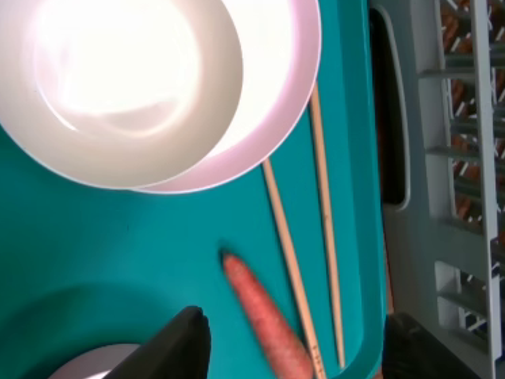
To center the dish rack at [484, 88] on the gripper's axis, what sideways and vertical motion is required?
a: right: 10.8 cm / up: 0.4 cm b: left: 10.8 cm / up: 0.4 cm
a
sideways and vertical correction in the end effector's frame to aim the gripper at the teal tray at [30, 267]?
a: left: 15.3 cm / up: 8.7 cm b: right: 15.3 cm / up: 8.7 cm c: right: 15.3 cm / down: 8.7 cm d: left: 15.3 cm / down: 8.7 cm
d
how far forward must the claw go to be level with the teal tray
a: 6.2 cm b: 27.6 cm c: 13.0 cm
c
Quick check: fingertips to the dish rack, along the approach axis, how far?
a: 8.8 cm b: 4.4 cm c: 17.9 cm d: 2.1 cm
c
